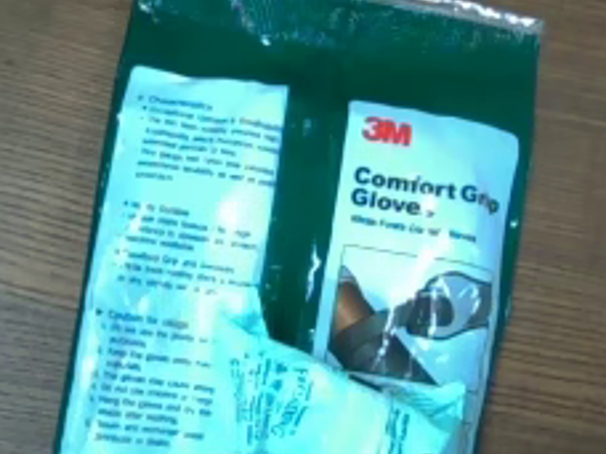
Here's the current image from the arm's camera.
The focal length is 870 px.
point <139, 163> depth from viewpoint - 265 millimetres
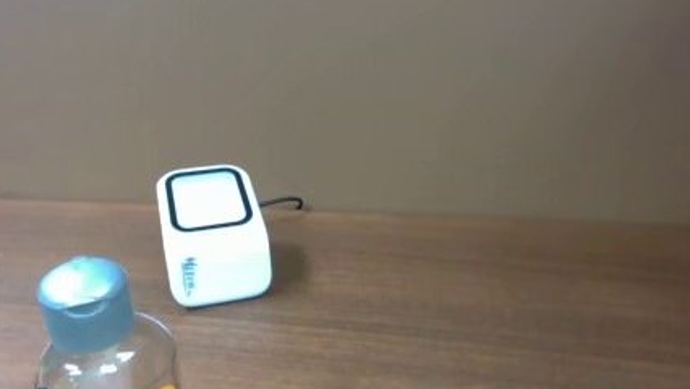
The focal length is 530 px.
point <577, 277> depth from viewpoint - 502 millimetres
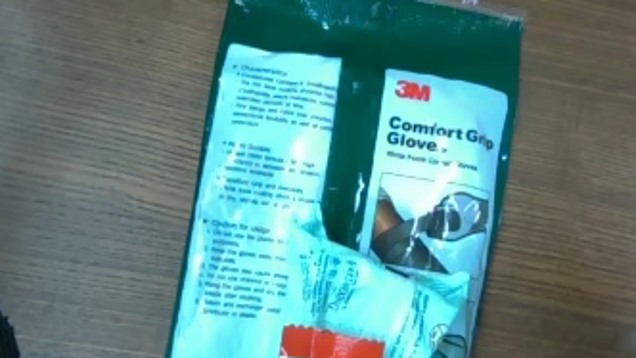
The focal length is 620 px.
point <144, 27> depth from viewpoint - 277 millimetres
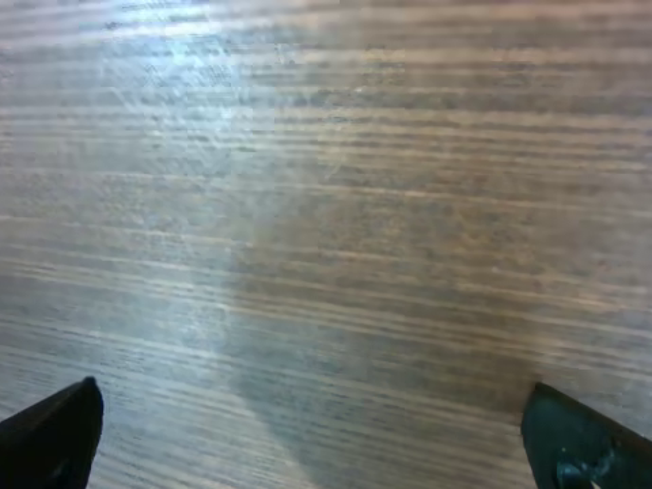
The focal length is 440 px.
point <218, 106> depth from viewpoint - 99 millimetres
